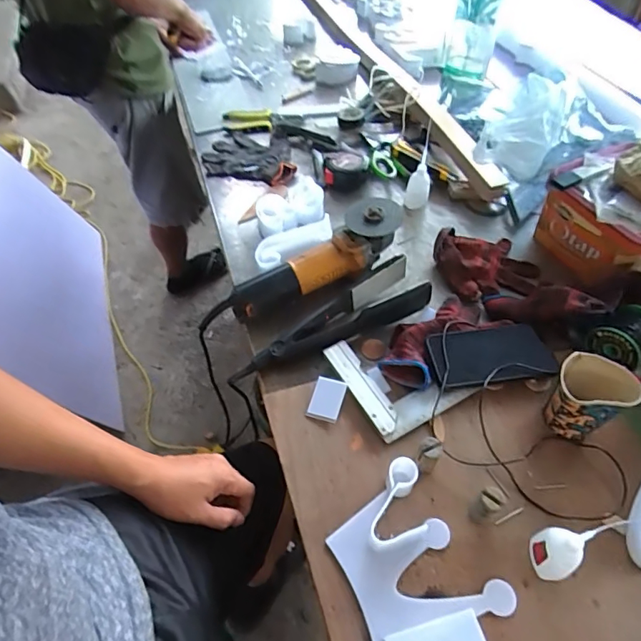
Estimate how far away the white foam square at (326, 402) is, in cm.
60.6
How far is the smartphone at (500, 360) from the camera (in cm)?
62.4
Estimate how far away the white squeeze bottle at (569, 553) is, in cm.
45.4
